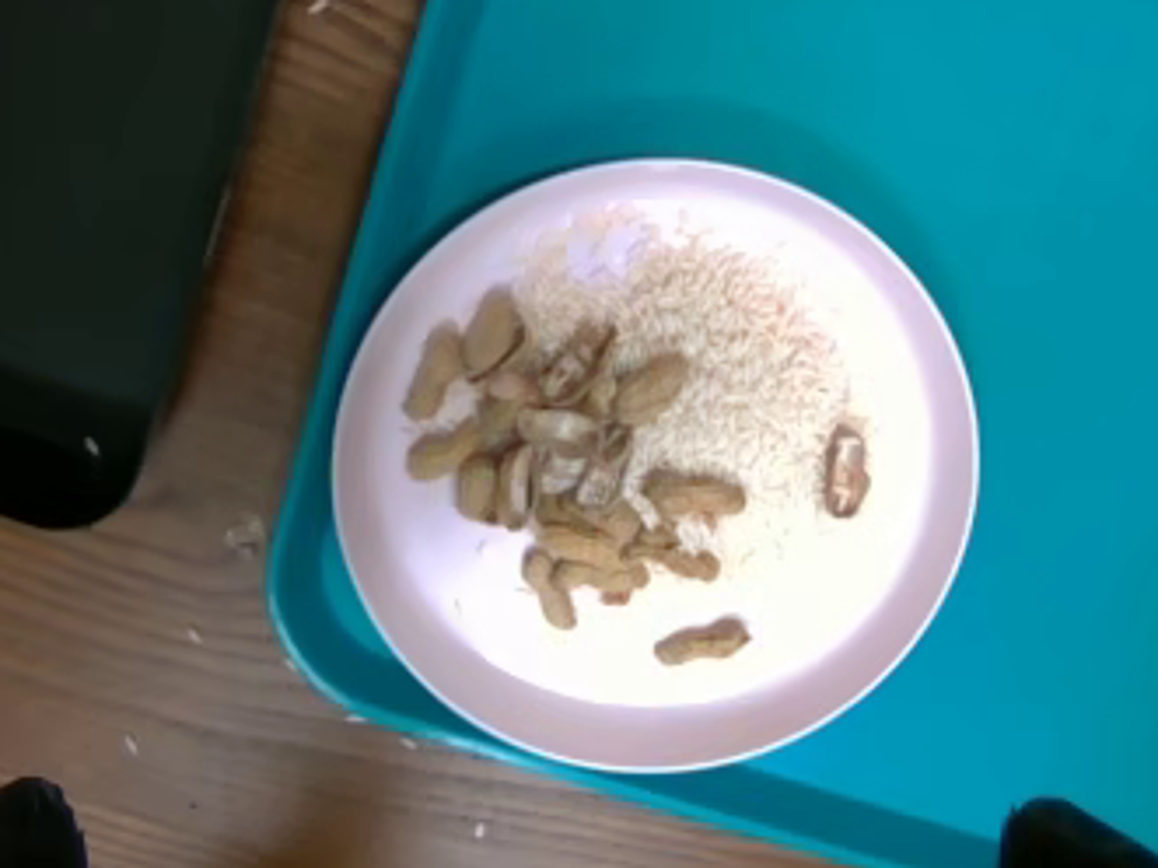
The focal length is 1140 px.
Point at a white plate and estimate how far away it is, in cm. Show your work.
Pixel: (603, 719)
Opposite edges: (334, 465), (977, 465)
Size in pixels = 977 - 334 = 643 px
Actual size ≈ 18.8 cm
Depth = focal length × actual size / size in pixels = 1140 × 18.8 / 643 = 33.3 cm
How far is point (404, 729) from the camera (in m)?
0.38
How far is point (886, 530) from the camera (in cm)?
34.5
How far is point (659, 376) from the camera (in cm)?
32.4
